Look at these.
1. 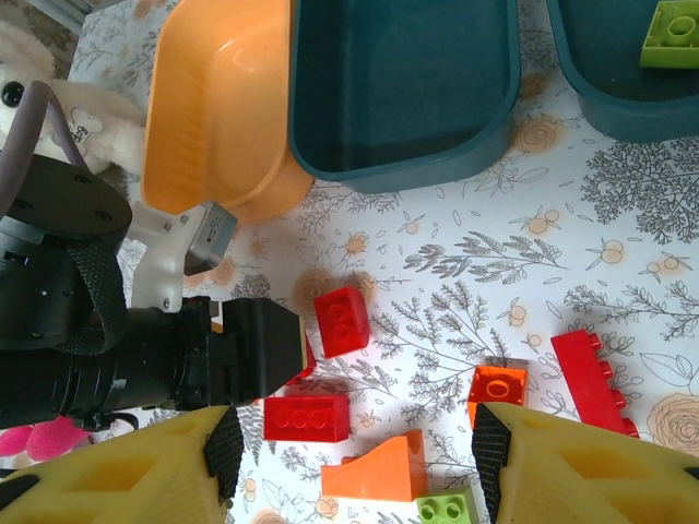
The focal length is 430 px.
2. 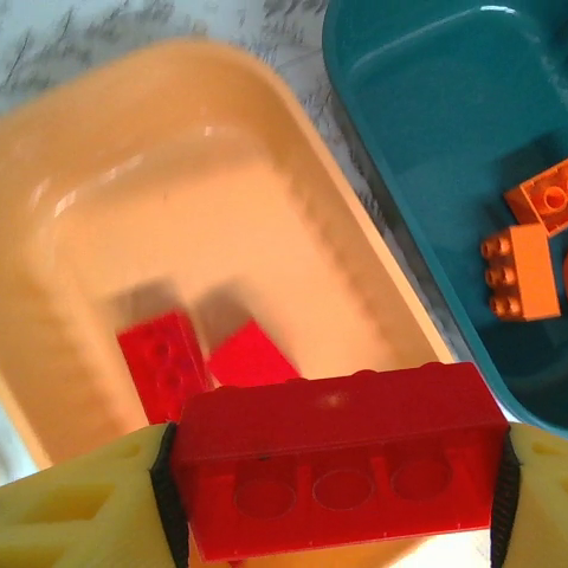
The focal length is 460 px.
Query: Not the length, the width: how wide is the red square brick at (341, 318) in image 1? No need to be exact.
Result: approx. 4 cm
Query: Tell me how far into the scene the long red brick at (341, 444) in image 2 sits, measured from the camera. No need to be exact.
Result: approx. 8 cm
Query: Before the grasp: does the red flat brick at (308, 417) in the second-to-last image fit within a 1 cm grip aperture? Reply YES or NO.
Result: NO
